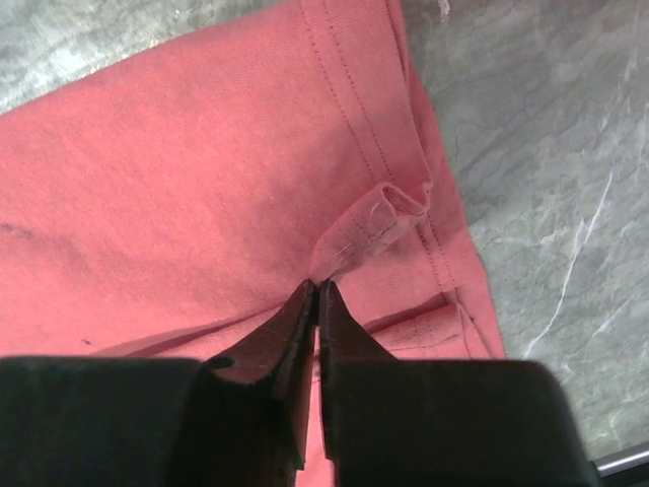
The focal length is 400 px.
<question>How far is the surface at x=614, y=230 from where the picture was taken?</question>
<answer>About 17.7cm.</answer>
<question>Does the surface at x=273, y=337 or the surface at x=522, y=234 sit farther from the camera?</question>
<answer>The surface at x=522, y=234.</answer>
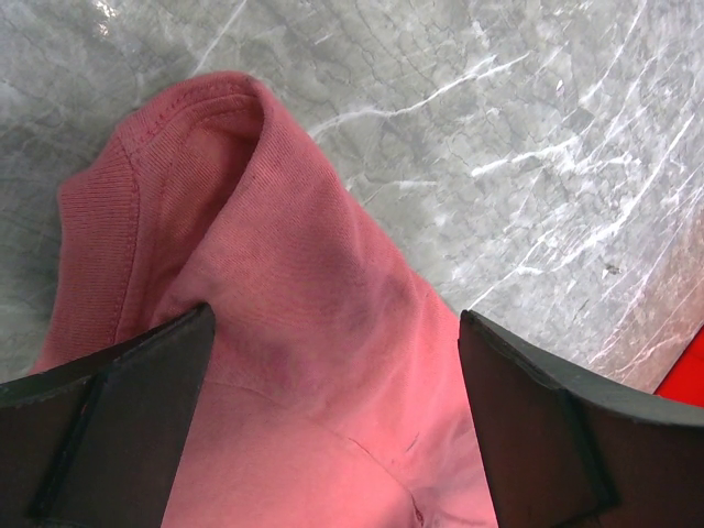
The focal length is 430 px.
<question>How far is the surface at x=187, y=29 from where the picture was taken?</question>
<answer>About 11.6cm.</answer>
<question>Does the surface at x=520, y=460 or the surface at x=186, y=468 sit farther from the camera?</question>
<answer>The surface at x=186, y=468.</answer>
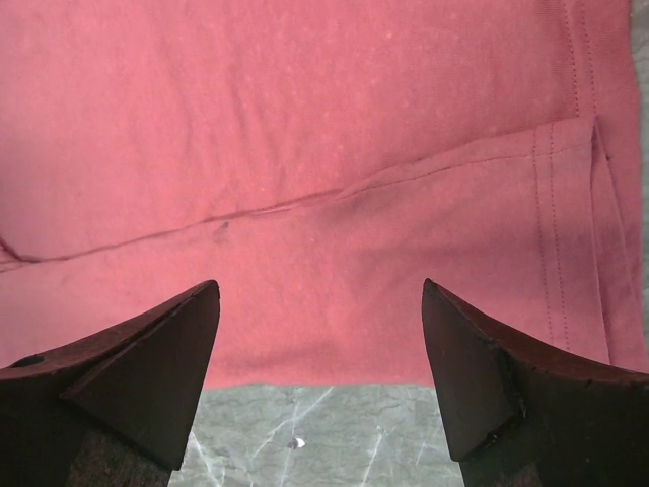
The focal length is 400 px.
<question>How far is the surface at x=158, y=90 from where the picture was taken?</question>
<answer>About 22.2cm.</answer>
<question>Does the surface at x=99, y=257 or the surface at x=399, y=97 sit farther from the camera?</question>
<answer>The surface at x=99, y=257.</answer>
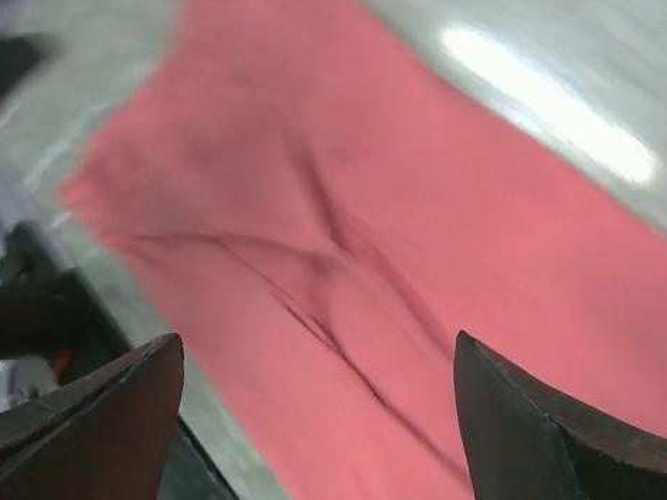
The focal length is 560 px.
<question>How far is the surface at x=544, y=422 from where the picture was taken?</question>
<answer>About 8.5cm.</answer>
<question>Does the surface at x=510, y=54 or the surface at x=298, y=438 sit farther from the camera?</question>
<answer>The surface at x=298, y=438.</answer>
